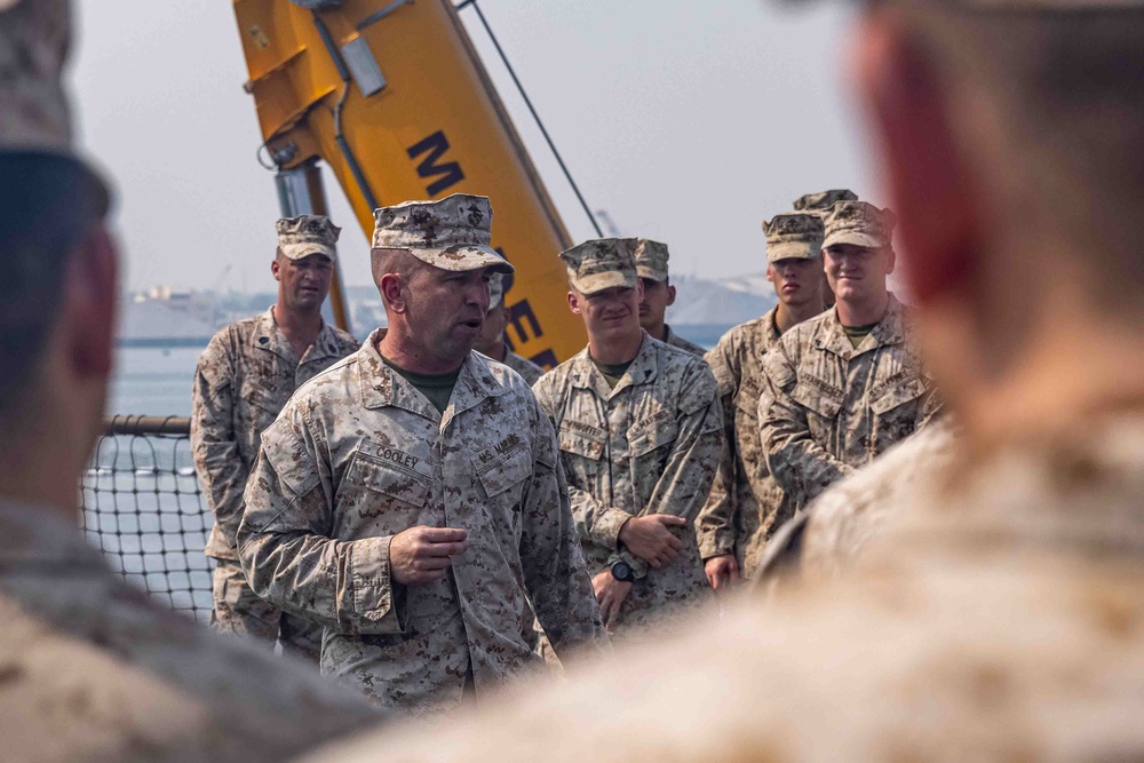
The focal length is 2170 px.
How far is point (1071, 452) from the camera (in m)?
2.070
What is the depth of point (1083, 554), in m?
2.065
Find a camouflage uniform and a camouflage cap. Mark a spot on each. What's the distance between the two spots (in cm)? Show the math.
Camouflage uniform: at (404, 484), depth ≈ 398.8 cm
Camouflage cap: at (442, 232), depth ≈ 425.1 cm
Offset in the image plane ≈ 48.3 cm
Depth offset = 425.1 - 398.8 = 26.3 cm
Total distance = sqrt(offset in the image plane^2 + depth offset^2) = sqrt(48.3^2 + 26.3^2) = 55.0 cm
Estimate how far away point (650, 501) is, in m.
5.108
